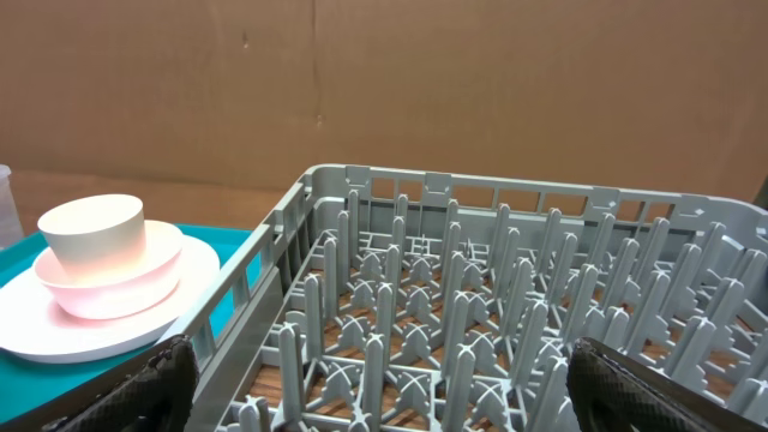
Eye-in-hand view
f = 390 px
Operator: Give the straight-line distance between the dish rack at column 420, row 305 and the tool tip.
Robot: 27.6 centimeters
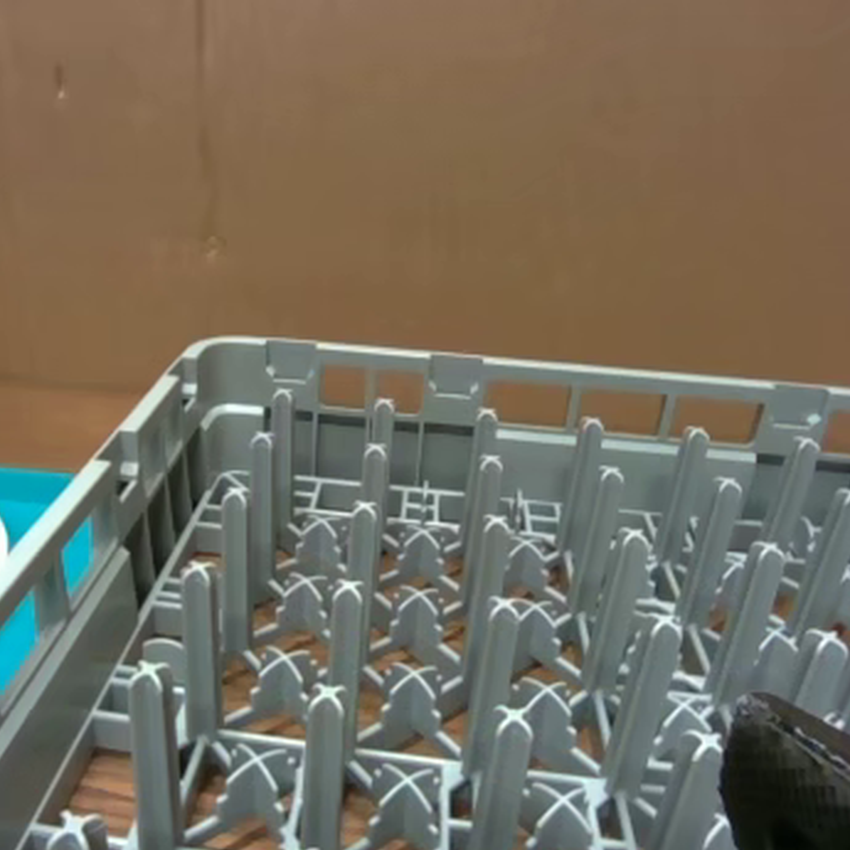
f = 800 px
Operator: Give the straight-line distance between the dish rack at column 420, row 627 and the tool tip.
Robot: 27.6 centimeters
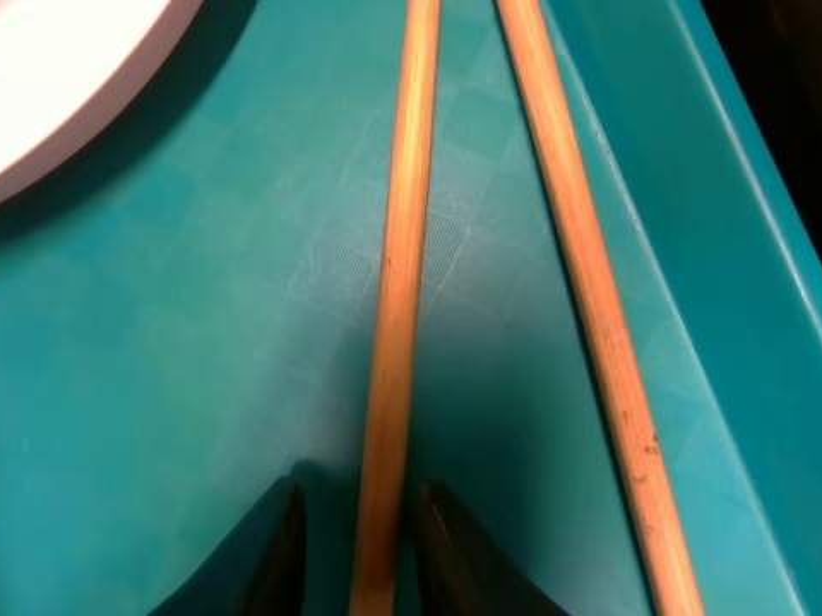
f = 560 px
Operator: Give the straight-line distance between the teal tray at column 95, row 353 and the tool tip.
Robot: 5.9 centimeters
